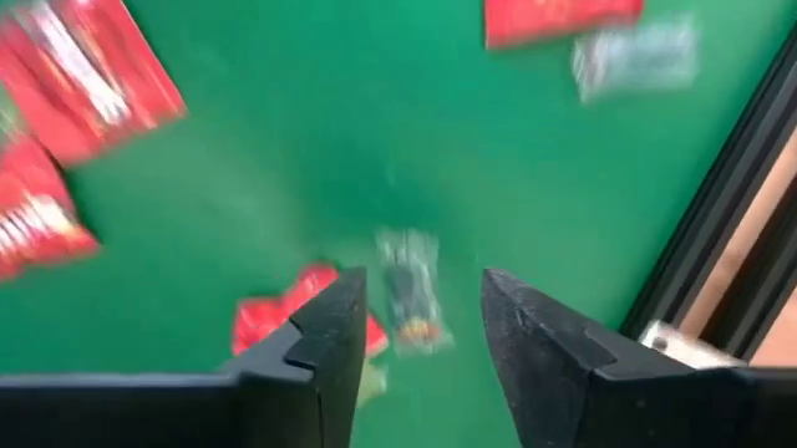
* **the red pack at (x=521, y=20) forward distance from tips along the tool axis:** 6.0in
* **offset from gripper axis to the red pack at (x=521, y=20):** 2.3in right, 3.2in up
